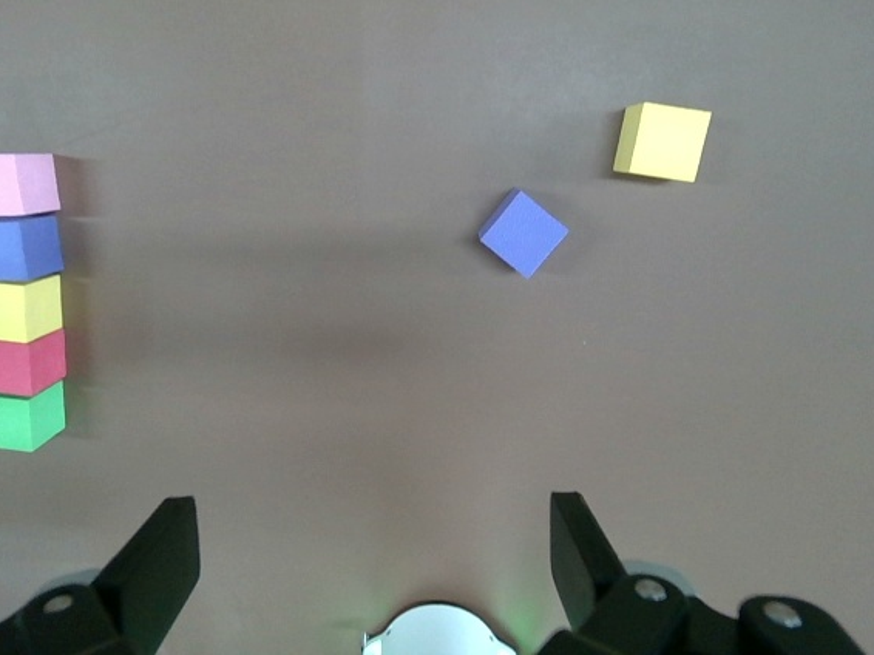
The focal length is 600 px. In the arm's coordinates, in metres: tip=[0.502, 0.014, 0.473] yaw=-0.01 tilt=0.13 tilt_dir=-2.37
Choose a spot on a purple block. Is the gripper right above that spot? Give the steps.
Purple block: at (522, 234)
Spot straight below the gripper: (442, 248)
Gap right in the image ≈ 0.077 m
Gap up in the image ≈ 0.023 m
Image right, in the arm's axes = (cos(yaw), sin(yaw)) = (cos(-0.01), sin(-0.01)) = (1.000, -0.010)
Image up, in the arm's axes = (-sin(yaw), cos(yaw)) = (0.010, 1.000)
Move = gap right × image right + gap up × image up = 0.077 × (1.000, -0.010) + 0.023 × (0.010, 1.000) = (0.077, 0.022) m
Target = tip + move = (0.502, 0.014) + (0.077, 0.022) = (0.579, 0.036) m
Distance to move = √(0.077² + 0.022²) = 0.080 m
Lined up (within 0.02 m)? 0.080 ≥ 0.02, so no
